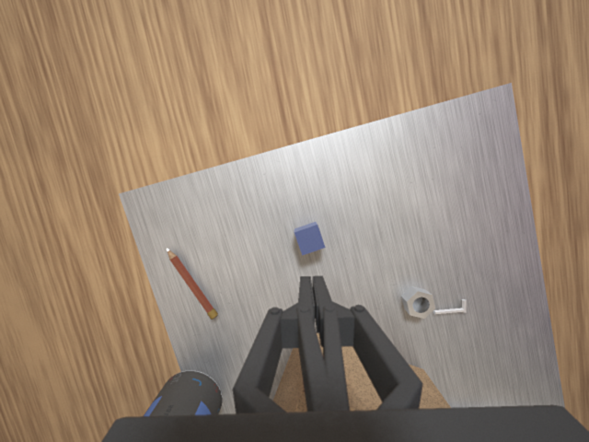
Along the camera's viewing axis, the hex key located at (454,309) is 0.257 meters out.
Along the camera's viewing axis, the spot at (305,6) is 0.230 meters out.
A straight line from the spot at (287,177) to the nut located at (421,308) would be 0.190 meters long.
The pencil located at (192,284) lies at roughly 0.251 meters from the camera.
